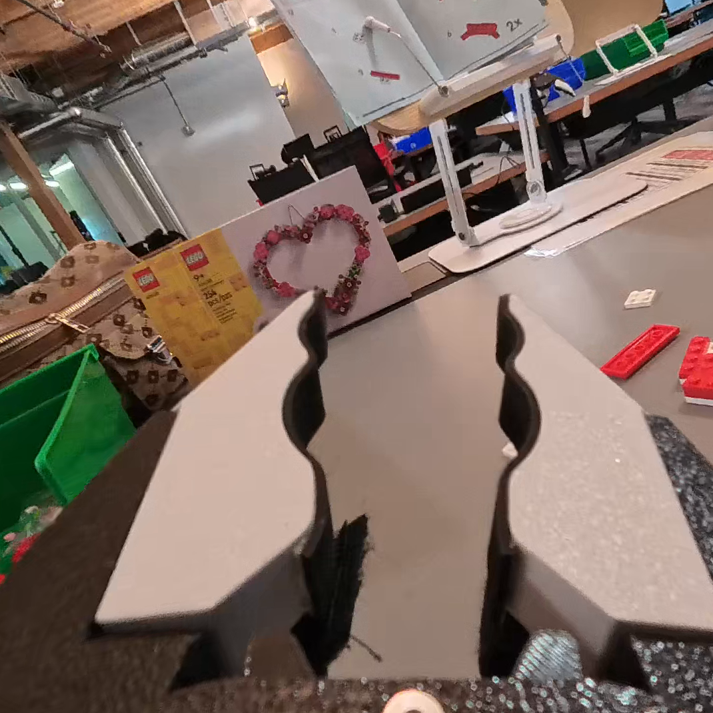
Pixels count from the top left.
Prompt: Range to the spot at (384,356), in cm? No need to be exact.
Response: The camera is 45 centimeters from the spot at (384,356).

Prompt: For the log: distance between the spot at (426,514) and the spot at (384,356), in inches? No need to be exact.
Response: Roughly 8 inches in a straight line.

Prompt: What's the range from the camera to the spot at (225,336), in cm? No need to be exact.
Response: Estimated at 55 centimeters.

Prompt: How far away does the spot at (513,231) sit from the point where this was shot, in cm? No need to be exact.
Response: 58 centimeters or so.

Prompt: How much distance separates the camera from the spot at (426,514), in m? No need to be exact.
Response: It's about 0.25 meters away.

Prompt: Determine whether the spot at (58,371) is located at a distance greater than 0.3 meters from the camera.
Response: yep

